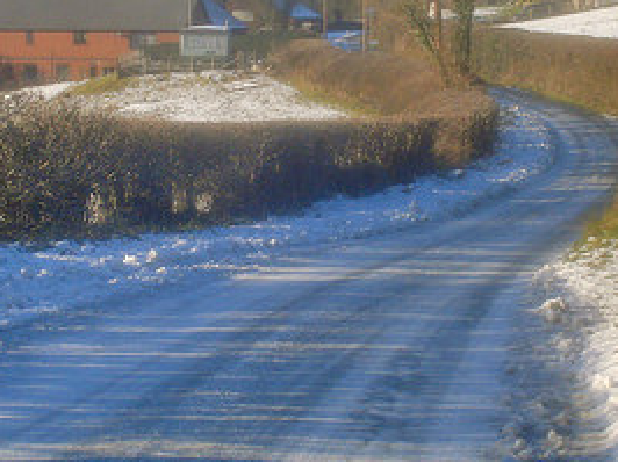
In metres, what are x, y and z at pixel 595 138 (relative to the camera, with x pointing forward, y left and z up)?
(36.78, -9.88, 3.24)

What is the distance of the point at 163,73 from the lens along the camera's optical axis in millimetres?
59141

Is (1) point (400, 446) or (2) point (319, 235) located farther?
(2) point (319, 235)

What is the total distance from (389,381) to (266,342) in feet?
4.77

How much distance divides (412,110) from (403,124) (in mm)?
10249

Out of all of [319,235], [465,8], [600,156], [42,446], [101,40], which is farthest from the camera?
[101,40]

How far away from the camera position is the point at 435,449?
6.65m

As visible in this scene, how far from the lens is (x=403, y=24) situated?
5253 centimetres

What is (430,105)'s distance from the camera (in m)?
32.4

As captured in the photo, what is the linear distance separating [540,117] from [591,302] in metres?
32.3

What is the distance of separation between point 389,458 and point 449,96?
91.2ft

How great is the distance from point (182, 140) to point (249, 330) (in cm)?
755

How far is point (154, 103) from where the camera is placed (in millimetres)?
47994

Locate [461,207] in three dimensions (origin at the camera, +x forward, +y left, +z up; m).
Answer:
(21.96, -3.13, 0.50)

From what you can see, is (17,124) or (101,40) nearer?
(17,124)

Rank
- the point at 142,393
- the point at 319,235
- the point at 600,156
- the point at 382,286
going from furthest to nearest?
the point at 600,156, the point at 319,235, the point at 382,286, the point at 142,393

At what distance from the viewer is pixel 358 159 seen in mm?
22286

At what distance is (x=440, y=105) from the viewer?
3172cm

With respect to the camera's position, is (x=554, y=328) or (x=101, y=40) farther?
(x=101, y=40)

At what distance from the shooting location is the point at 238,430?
676 cm

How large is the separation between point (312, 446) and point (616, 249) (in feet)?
28.8

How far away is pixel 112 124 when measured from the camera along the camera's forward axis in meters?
15.2

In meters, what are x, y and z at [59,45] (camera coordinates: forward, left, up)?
(66.73, 16.17, 12.02)
